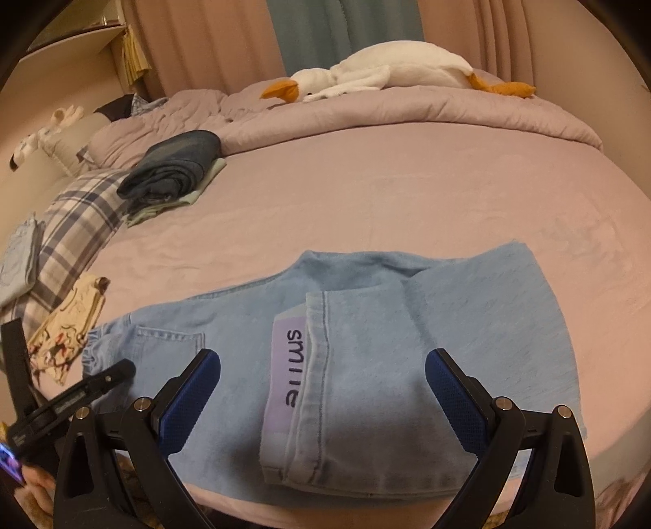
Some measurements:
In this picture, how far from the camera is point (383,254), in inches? 8.4in
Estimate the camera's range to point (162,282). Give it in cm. 29.9cm
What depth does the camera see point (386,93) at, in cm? 50.4cm
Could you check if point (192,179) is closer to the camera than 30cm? nope
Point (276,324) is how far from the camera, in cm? 19.3cm
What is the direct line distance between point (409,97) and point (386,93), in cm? 6.4cm
